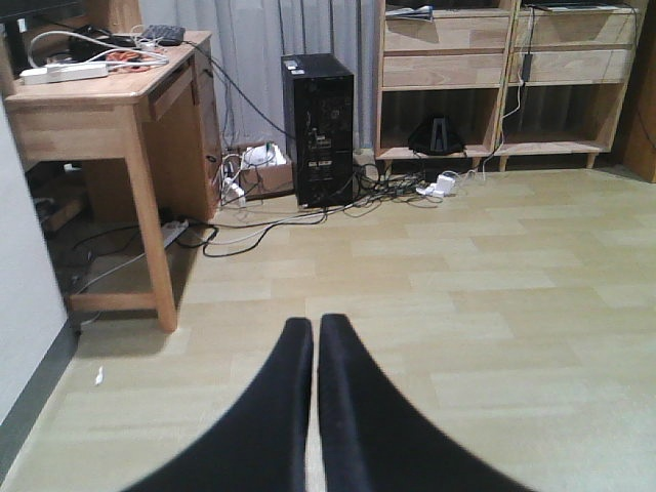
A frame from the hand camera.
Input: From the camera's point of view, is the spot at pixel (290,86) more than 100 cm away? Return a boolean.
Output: true
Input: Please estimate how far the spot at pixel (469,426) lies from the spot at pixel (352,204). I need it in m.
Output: Around 1.273 m, point to point.
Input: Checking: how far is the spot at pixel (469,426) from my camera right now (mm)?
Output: The depth is 1216 mm.
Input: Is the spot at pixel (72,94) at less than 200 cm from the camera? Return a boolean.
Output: true
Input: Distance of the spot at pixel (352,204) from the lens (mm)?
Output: Close to 2332 mm.
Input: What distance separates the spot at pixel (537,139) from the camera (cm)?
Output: The spot at pixel (537,139) sits about 269.1 cm away.
